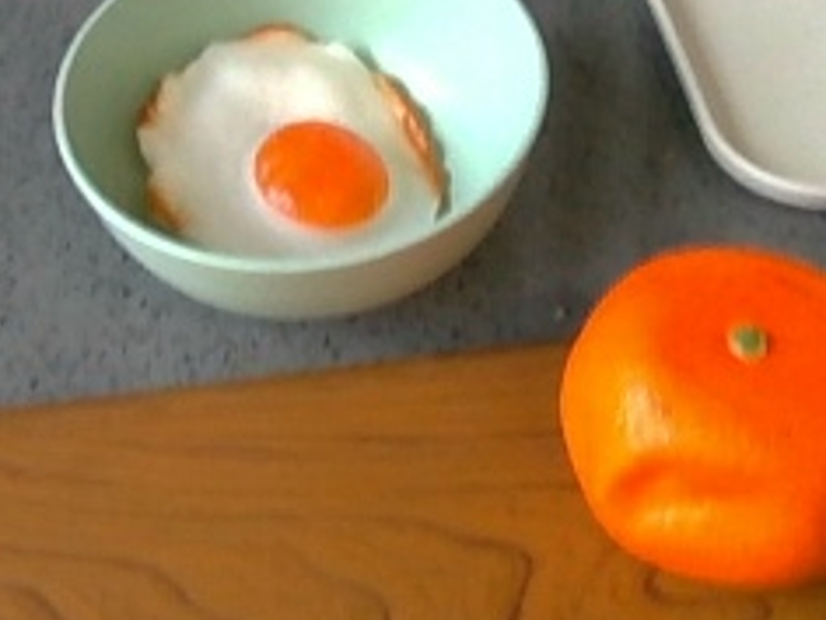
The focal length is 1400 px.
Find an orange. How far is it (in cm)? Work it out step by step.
Location: (740, 404)
Opposite edges: (740, 246), (740, 583)
Size in the image = 583 - 246 = 337 px
True size: about 7.0 cm
Depth = focal length * true size / size in the image = 1400 * 7.0 / 337 = 29.1 cm
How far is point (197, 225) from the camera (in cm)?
37.7
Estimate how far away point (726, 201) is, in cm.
40.1
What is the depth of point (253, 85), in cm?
41.0
